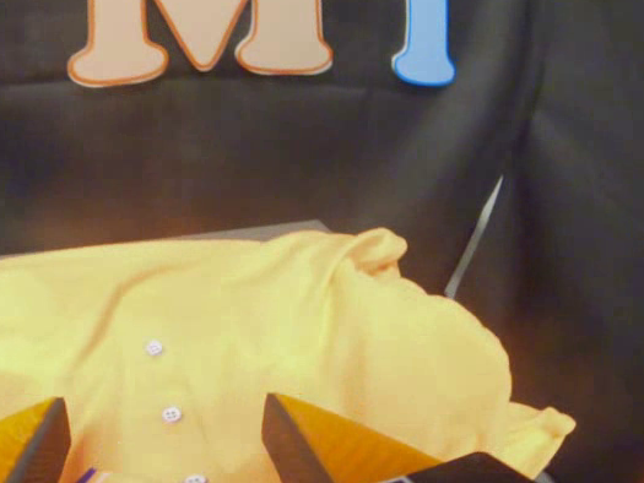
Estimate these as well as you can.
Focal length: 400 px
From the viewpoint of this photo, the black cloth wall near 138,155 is 46.0 cm away.
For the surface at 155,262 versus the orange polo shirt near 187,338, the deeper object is the surface at 155,262.
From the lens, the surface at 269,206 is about 60.4 cm away.
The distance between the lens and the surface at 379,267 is 28.2 cm.
